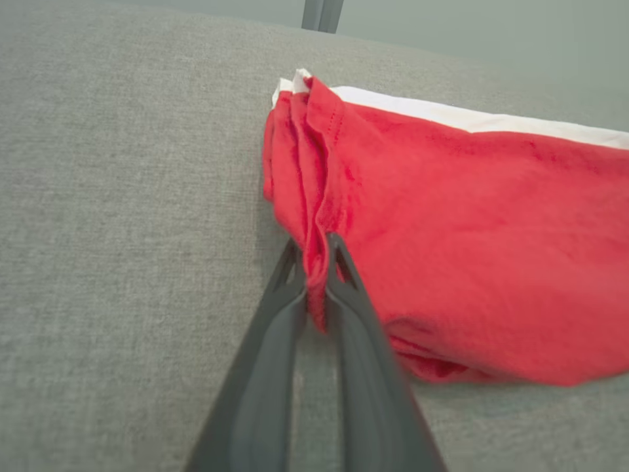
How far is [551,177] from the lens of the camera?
0.183 metres

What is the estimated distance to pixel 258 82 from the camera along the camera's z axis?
201 mm

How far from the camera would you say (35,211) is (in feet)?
0.386

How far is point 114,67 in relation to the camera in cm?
18.0

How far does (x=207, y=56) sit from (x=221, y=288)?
173 mm

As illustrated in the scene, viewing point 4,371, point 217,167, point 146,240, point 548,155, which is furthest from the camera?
point 548,155

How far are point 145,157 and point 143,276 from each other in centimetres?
6.2

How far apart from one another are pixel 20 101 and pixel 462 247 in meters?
0.222

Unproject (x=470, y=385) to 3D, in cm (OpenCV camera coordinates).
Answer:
(5.8, 5.5, 12.1)

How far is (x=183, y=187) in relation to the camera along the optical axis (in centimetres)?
13.9

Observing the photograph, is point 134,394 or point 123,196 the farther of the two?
point 123,196

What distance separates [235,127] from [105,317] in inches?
4.38

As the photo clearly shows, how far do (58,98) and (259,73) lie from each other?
4.57 inches

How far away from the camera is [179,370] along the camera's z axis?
0.101 m

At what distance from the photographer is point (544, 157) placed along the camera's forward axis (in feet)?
0.621

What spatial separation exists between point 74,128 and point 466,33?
2.428ft

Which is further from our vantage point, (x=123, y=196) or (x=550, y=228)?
(x=550, y=228)

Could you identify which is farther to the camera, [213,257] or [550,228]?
[550,228]

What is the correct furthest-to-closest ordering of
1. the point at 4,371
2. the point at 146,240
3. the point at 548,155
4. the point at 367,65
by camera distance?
1. the point at 367,65
2. the point at 548,155
3. the point at 146,240
4. the point at 4,371

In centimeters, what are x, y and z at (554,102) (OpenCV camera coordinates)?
(22.0, -12.2, 28.8)

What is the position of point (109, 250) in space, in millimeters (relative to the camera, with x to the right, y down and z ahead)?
(-77, 5, 116)

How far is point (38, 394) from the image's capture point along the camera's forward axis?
0.293ft

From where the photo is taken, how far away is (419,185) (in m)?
0.157
